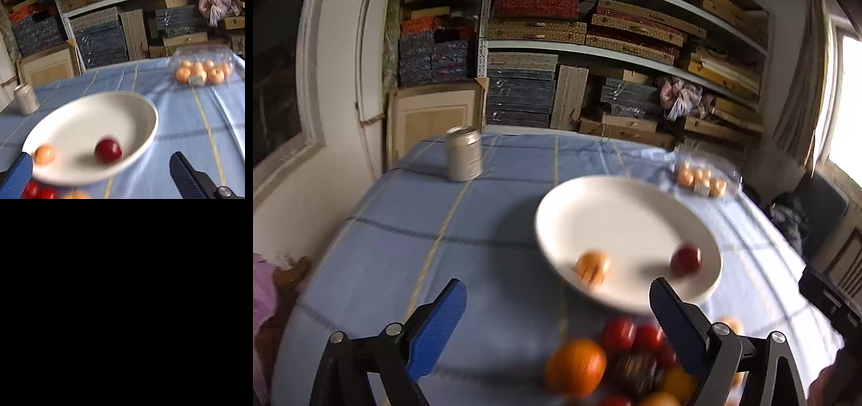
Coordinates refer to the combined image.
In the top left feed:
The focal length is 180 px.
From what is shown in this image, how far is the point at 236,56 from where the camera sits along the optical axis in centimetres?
51.3

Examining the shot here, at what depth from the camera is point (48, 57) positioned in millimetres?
1404

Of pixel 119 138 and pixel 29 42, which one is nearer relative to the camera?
pixel 119 138

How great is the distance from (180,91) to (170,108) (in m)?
0.074

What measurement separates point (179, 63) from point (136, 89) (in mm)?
139

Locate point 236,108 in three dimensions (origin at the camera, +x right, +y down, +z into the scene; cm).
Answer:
(23.0, 1.6, 30.8)

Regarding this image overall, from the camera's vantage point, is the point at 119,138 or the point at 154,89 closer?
the point at 119,138

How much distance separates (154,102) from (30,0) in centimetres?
166.9

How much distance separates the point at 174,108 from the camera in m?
0.369

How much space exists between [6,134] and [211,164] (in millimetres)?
500

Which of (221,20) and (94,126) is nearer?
(94,126)

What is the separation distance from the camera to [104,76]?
2.088 feet

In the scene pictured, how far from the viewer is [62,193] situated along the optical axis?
23.3 cm

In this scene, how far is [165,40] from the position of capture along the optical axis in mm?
1274

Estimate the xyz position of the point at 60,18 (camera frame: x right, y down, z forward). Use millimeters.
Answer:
(-520, -708, 1383)

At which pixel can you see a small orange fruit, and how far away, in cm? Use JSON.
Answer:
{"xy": [45, 154], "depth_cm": 27.4}

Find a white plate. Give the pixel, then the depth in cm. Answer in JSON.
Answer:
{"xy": [103, 112], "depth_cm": 40.5}

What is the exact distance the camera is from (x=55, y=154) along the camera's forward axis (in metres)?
0.312

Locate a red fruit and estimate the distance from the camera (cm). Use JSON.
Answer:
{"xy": [108, 150], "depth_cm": 24.8}

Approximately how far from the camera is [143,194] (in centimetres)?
21.2
